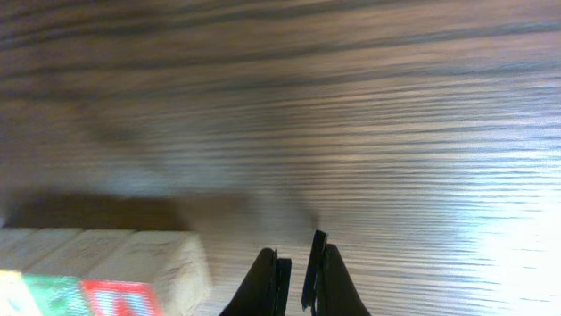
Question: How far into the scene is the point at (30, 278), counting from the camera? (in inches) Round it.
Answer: 4in

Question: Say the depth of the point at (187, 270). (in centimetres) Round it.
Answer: 11cm

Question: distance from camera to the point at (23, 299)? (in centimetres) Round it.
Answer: 11cm

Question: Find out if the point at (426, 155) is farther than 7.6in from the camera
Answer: No

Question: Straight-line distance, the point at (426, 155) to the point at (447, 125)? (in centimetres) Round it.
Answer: 1cm

